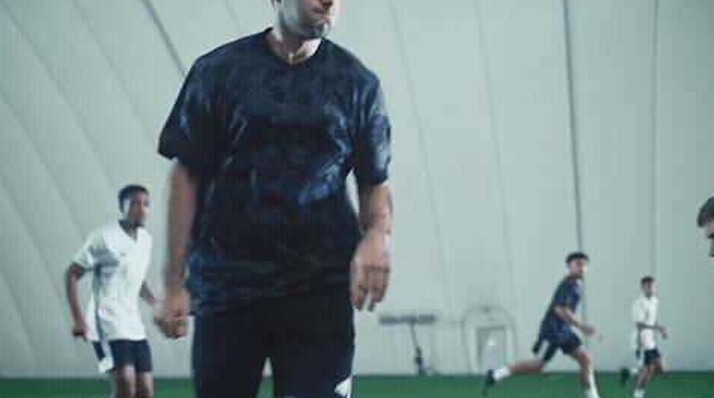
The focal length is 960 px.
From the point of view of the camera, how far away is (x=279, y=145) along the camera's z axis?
3404 millimetres

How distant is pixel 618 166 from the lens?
846 inches

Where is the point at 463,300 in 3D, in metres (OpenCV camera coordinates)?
(2.57, 2.46, 23.25)

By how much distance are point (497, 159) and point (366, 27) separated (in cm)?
424

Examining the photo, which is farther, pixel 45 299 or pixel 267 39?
pixel 45 299

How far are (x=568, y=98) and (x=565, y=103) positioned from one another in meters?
0.11

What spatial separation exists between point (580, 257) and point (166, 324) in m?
10.8

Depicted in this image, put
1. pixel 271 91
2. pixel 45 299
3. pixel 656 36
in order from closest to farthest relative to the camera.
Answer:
pixel 271 91, pixel 656 36, pixel 45 299

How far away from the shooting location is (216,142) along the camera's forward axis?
138 inches

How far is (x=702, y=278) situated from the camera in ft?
72.1

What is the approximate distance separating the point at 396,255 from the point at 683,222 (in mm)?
6571

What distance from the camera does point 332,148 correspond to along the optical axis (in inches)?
136

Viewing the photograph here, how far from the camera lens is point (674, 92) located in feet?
67.6

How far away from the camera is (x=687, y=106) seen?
20.8m

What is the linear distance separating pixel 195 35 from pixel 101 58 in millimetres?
2459

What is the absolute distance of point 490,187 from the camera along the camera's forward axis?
22158mm

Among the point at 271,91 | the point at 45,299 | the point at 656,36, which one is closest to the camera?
the point at 271,91

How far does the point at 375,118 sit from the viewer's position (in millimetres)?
3628

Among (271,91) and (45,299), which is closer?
(271,91)

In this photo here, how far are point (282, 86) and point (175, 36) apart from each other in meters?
17.8

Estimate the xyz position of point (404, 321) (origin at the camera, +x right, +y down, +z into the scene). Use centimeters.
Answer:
(119, 307, 2403)

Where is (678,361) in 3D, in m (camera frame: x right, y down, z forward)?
(7.58, 3.82, 22.70)

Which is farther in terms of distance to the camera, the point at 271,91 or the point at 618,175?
the point at 618,175
